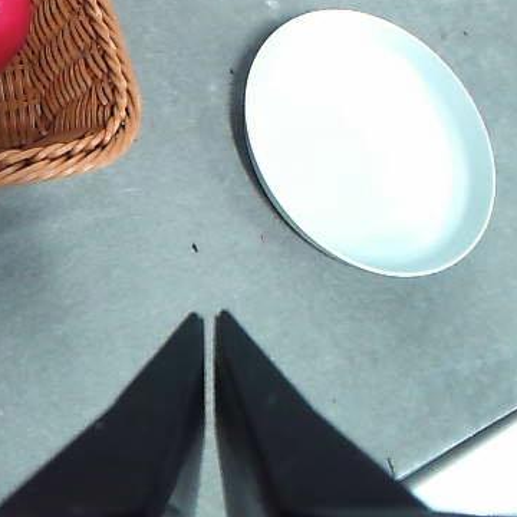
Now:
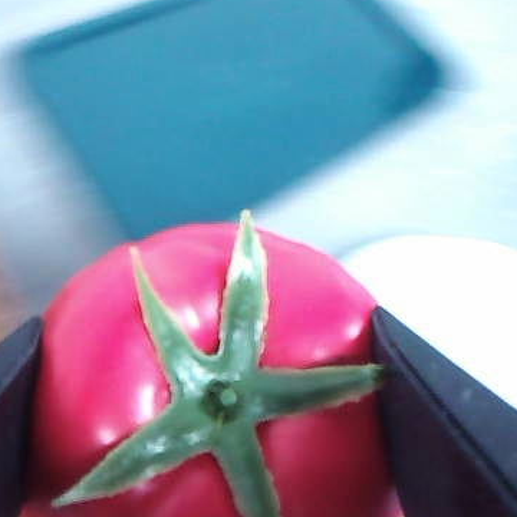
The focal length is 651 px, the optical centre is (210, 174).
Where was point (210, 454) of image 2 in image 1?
moved
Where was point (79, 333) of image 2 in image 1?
moved
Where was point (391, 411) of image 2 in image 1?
on the gripper
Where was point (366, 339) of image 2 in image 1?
on the gripper
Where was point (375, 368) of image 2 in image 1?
on the gripper
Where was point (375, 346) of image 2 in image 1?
on the gripper
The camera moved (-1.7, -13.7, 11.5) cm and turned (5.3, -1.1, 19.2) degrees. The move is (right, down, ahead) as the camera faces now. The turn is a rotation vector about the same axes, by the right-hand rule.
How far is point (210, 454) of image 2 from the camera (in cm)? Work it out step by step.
Match in image 1: it moved, so can't triangulate
Depth ~ 8.7 cm
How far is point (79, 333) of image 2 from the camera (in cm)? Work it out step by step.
Match in image 1: it moved, so can't triangulate
Depth ~ 9.8 cm
